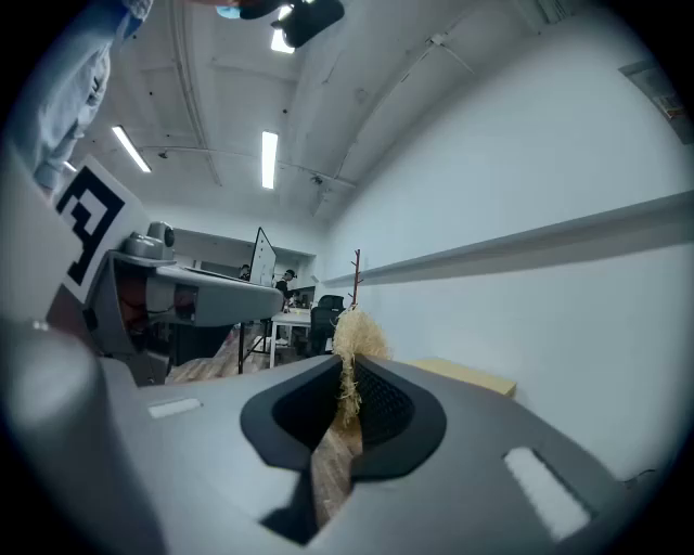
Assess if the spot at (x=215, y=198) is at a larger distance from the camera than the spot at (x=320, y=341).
yes

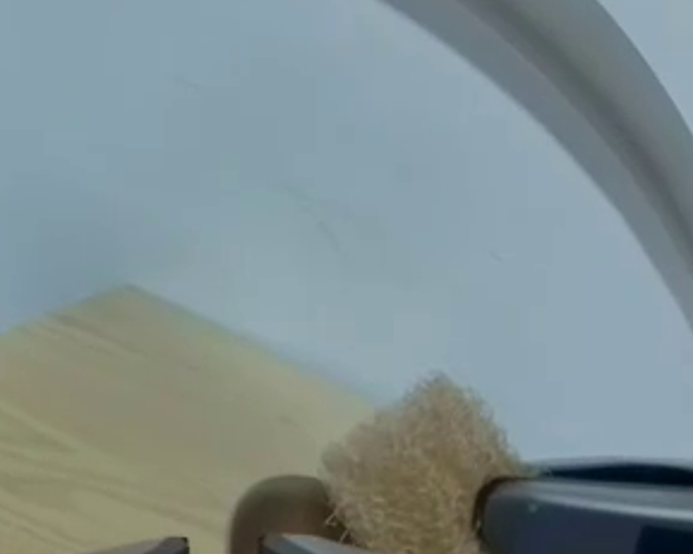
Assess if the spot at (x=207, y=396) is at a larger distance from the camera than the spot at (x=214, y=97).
no

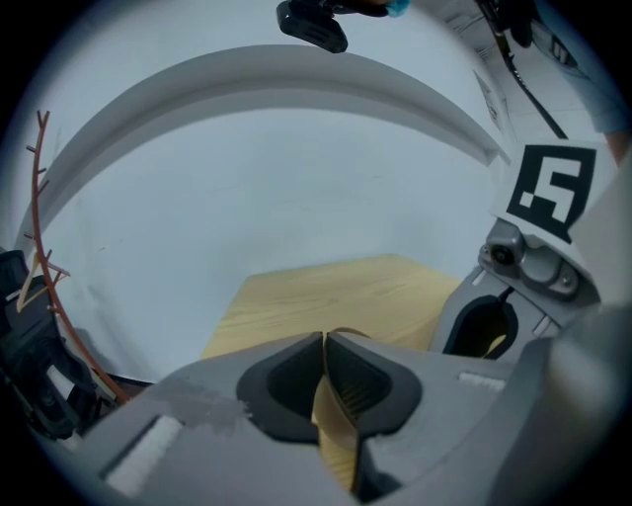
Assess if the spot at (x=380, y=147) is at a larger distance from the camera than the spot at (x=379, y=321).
yes

